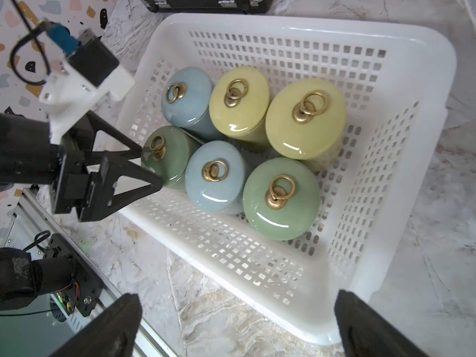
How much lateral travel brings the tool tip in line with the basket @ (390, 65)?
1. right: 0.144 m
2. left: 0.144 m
1
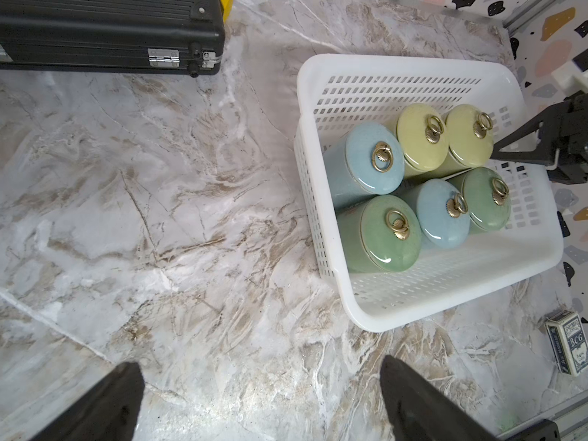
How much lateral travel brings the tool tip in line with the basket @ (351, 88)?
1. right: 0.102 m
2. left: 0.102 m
1
